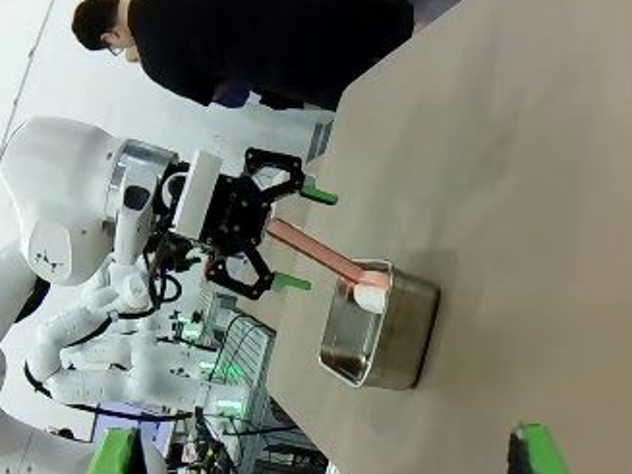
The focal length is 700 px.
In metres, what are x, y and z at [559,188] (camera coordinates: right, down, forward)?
(0.186, -0.038, 0.515)

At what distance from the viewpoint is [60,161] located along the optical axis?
0.668 m

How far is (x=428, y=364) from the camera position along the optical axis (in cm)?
65.3

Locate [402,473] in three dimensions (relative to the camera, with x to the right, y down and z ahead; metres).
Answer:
(0.082, 0.223, 0.633)

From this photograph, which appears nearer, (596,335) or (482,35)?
(596,335)

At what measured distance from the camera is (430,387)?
633 mm

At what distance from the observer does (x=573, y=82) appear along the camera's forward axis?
53.3cm

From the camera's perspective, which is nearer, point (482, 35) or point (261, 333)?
point (482, 35)

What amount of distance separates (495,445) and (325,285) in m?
0.586

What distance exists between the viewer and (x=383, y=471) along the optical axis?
0.672 meters

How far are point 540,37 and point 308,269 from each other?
67.8 centimetres

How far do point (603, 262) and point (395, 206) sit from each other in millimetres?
443

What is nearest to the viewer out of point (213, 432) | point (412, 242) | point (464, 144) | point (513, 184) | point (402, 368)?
point (513, 184)

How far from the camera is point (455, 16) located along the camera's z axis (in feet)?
2.782

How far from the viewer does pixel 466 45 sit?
0.780m

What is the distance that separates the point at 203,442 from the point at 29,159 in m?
1.887

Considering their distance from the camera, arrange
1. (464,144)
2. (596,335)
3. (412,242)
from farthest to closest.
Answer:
(412,242)
(464,144)
(596,335)

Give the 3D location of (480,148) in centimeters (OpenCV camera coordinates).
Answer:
(16.1, -8.8, 67.1)

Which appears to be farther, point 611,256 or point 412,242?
point 412,242

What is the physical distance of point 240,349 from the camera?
104.02 inches

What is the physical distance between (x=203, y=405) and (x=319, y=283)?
4.184 ft

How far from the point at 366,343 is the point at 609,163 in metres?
0.415

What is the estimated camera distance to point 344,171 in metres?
1.152
